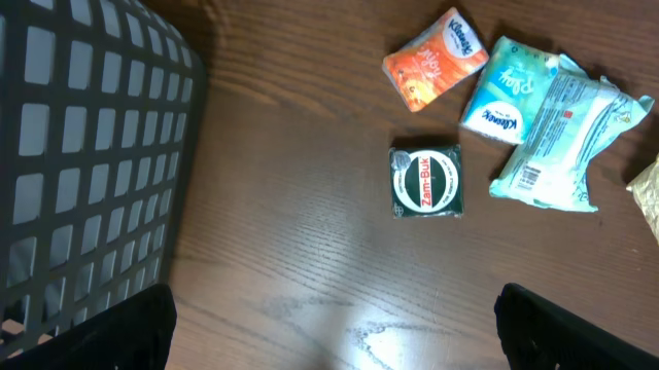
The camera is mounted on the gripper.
**Question:** Counting the white-green wipes pack at pixel x=589, y=112 and the orange Kleenex pack at pixel x=445, y=54, how many lie further right in the image than the orange Kleenex pack at pixel x=445, y=54: one or none?
**Answer:** One.

**Question:** After a vertical flip of this frame, where would the orange Kleenex pack at pixel x=445, y=54 appear: right or left?
**Answer:** Right.

**Question:** If I add a logo on one half, which half keeps it off the white-green wipes pack at pixel x=589, y=112, left or right?
**Answer:** Left.

